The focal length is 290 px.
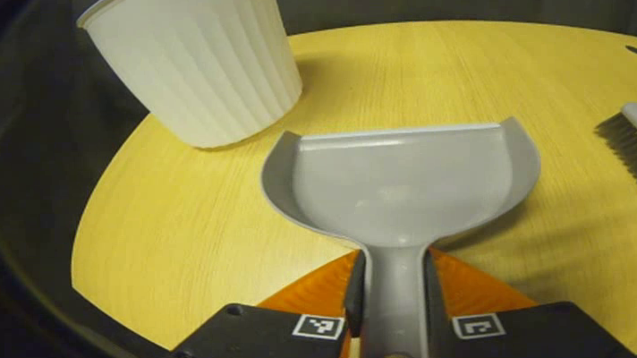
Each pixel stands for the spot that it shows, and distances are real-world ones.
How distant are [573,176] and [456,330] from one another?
172mm

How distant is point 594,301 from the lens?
0.09m

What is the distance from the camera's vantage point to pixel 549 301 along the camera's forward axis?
0.343 feet

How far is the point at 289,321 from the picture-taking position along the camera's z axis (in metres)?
0.08

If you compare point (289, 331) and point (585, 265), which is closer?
point (289, 331)

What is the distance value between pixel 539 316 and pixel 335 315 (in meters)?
0.07

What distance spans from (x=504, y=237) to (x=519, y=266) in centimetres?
2.3

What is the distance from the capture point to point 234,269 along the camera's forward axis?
190 millimetres

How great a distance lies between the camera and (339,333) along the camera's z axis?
0.07 m

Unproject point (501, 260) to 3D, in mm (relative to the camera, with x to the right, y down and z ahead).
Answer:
(101, 58, 133)

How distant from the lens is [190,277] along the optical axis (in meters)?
0.20

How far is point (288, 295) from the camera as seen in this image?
104 mm

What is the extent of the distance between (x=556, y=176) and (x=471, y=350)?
16.9cm

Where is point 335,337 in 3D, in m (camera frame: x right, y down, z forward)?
(0.001, 0.053, 0.072)

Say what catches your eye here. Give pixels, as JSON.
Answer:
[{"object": "yellow desktop", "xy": [452, 68]}, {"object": "grey dustpan", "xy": [403, 182]}, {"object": "white ribbed garbage bin", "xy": [201, 50]}]

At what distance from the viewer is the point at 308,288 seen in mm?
109

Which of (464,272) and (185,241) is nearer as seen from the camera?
(464,272)

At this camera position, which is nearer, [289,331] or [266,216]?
[289,331]
